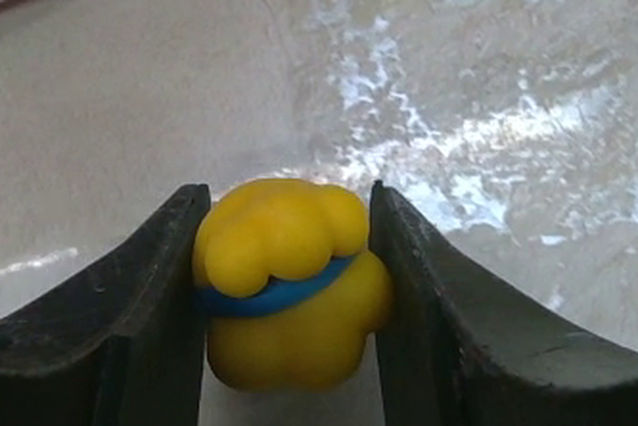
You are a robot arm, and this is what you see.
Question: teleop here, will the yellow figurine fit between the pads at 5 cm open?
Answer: yes

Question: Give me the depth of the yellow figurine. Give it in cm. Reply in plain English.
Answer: The yellow figurine has a depth from the camera of 10.3 cm.

